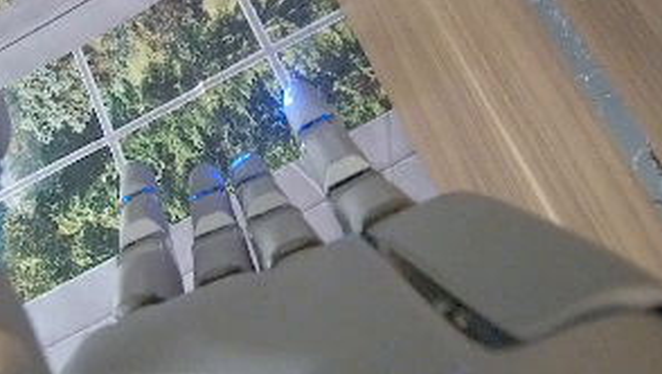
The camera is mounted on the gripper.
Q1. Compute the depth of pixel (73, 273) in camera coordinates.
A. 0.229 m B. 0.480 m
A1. B

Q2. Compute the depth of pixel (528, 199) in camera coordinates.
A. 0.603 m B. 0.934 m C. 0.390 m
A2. C

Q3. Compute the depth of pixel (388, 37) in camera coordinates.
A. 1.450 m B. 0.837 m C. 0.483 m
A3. C

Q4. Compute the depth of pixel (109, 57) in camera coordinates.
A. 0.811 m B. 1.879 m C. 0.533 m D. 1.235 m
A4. C

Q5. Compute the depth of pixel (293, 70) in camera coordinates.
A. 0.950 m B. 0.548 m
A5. B

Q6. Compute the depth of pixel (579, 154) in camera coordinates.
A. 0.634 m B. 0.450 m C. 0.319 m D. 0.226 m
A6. C

